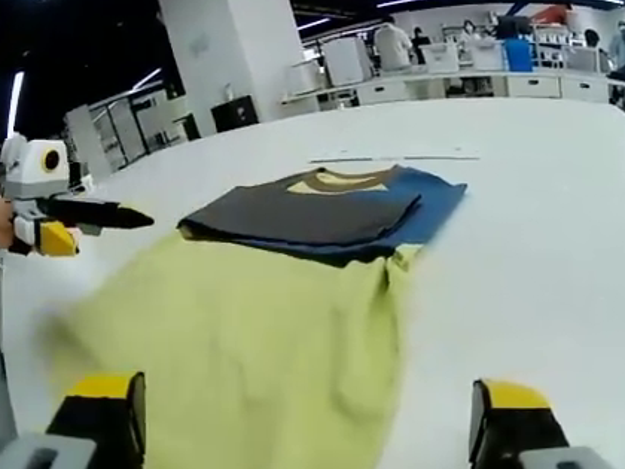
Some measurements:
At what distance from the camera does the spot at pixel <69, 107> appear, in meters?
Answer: Approximately 4.131 m.
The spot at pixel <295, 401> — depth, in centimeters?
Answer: Its depth is about 15.2 cm.
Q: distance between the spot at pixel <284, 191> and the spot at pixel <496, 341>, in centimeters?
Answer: That's roughly 34.4 cm.
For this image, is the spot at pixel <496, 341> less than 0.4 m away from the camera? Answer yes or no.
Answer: yes
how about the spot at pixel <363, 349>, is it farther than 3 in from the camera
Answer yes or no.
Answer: yes
